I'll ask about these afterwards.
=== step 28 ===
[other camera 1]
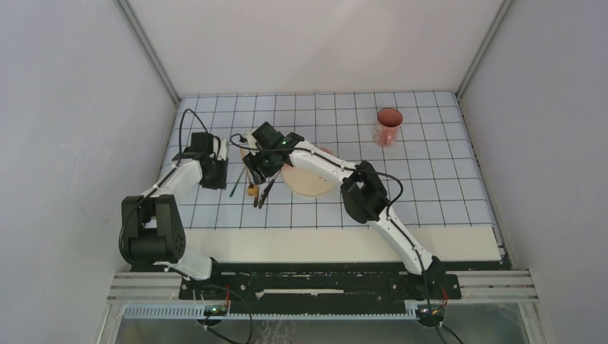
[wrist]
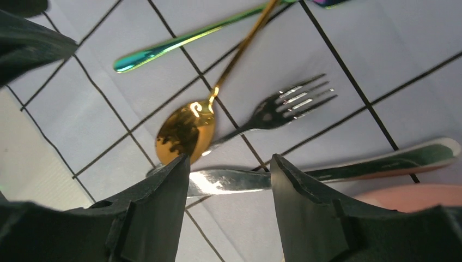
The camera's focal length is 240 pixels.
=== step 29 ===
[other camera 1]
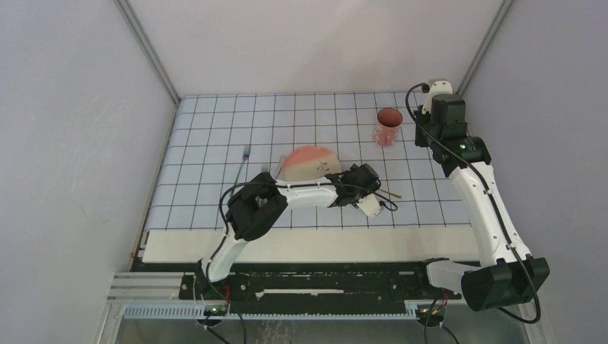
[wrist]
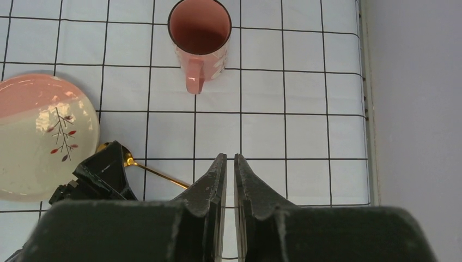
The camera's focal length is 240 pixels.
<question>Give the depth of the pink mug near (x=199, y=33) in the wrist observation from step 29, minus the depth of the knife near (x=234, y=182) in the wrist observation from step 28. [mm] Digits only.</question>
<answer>196</answer>
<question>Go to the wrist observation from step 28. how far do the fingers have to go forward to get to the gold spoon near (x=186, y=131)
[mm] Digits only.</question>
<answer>25</answer>
